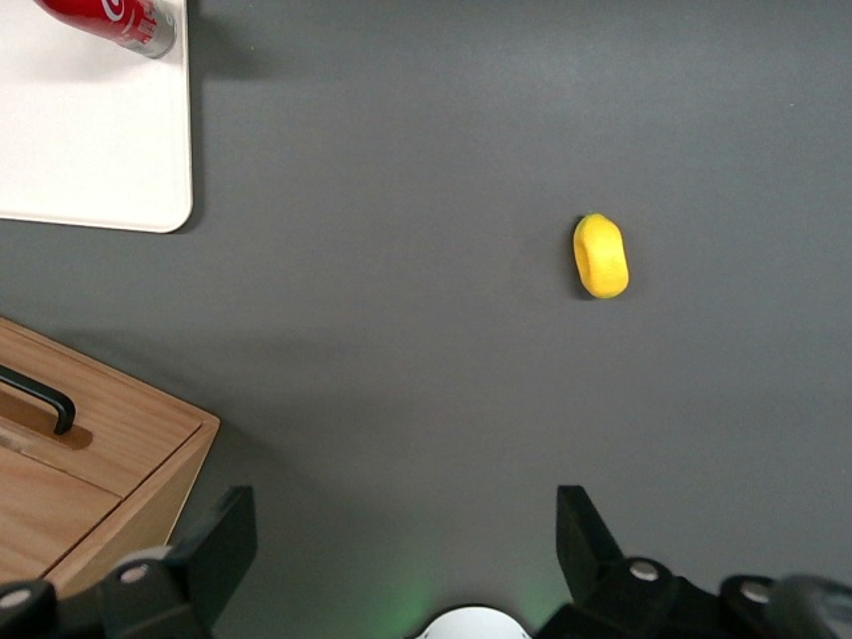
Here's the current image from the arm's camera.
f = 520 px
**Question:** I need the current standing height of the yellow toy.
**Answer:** It's 47 millimetres tall.

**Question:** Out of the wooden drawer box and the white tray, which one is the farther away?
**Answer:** The white tray is deeper.

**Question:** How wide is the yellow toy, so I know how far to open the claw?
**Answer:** Around 47 millimetres across.

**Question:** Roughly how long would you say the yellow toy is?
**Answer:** Around 84 millimetres long.

